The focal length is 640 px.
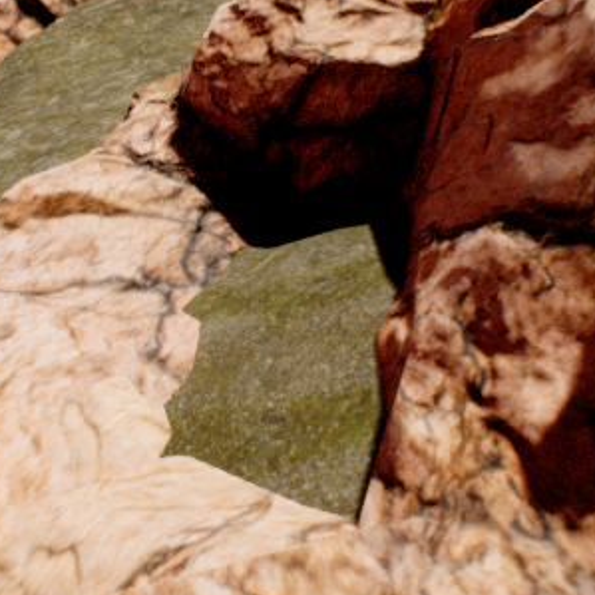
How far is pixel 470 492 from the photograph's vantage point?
6.01 metres

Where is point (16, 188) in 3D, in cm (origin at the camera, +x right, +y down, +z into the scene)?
(-631, -240, 1335)

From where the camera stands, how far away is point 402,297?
9083 mm

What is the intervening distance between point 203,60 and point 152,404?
25.5 feet

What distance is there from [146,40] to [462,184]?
22.5m

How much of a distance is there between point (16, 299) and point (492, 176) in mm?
8477

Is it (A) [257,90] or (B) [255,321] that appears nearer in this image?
(B) [255,321]

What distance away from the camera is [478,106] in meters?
8.59

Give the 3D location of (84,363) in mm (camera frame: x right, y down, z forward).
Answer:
(-3481, 1068, 10313)

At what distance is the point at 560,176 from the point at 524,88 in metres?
1.55

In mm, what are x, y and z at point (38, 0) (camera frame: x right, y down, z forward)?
(-15521, -17899, 34164)

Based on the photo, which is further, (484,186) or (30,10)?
(30,10)

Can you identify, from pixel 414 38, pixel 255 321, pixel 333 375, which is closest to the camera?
pixel 333 375

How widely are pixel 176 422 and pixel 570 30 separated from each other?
22.4 ft

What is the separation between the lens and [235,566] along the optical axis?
526 centimetres

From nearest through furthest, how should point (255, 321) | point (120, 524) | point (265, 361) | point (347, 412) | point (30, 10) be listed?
point (120, 524) → point (347, 412) → point (265, 361) → point (255, 321) → point (30, 10)

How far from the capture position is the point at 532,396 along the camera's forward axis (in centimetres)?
615

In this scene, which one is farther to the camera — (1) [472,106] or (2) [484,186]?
(1) [472,106]

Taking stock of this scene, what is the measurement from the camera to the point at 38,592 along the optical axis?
654 cm

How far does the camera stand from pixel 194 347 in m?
10.5

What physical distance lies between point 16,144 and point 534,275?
18.4 meters

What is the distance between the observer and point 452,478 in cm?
615

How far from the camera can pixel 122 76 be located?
23460mm
